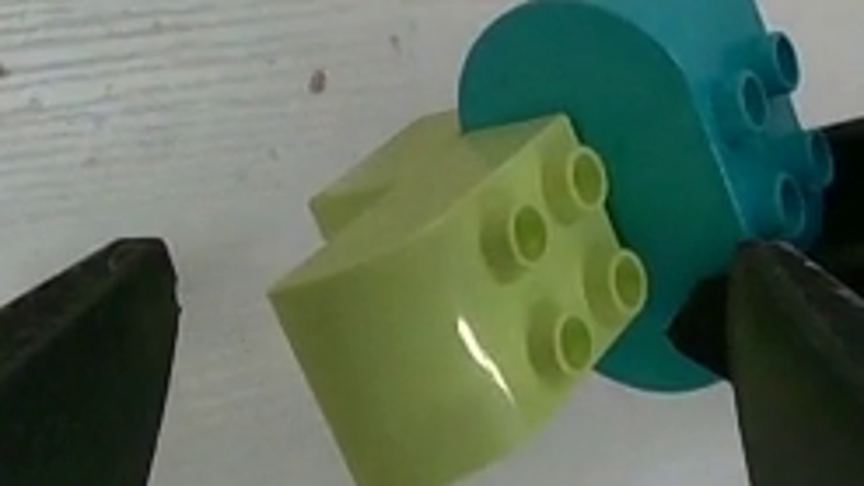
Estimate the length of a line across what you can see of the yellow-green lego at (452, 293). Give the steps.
Physical span ≈ 4.5 cm
Endpoints: (303, 364), (607, 220)
Span in the image = √((607 − 303)² + (364 − 220)²) = 336 px
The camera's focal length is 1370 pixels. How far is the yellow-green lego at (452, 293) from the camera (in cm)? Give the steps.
Depth = focal length × physical span / span in the image = 1370 × 4.5 / 336 = 18.3 cm
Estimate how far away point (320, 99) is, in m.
0.303
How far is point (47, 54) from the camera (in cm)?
26.5
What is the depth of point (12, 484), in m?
0.101
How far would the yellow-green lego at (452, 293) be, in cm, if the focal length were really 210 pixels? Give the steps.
Depth = focal length × physical span / span in the image = 210 × 4.5 / 336 = 2.8 cm
